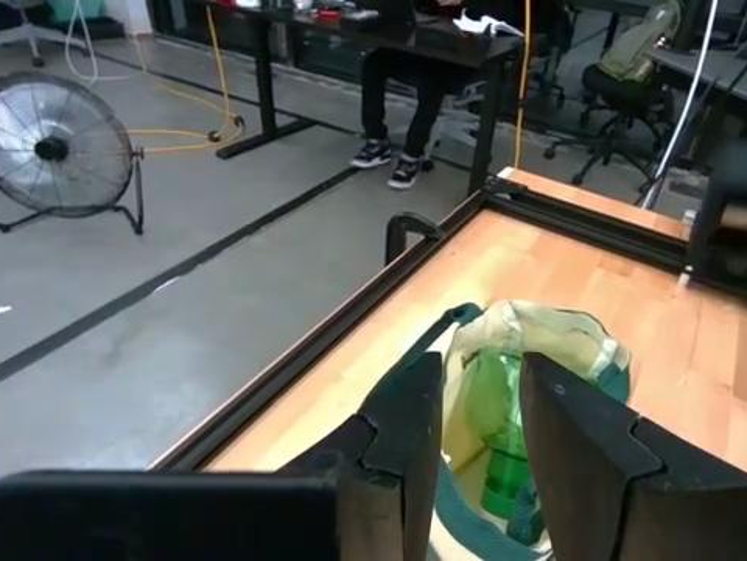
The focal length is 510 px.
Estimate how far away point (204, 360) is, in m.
1.63
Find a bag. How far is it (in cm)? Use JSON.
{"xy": [626, 63], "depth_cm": 294.0}
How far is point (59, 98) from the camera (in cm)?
195.5
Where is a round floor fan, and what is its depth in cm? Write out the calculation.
Position in the image: (56, 156)
Edges: (54, 216), (56, 77)
Apparent size = √((56 - 54)² + (216 - 77)²) = 139 px
Actual size ≈ 54.1 cm
Depth = focal length × actual size / apparent size = 510 × 54.1 / 139 = 198.5 cm
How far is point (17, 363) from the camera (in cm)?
155.3
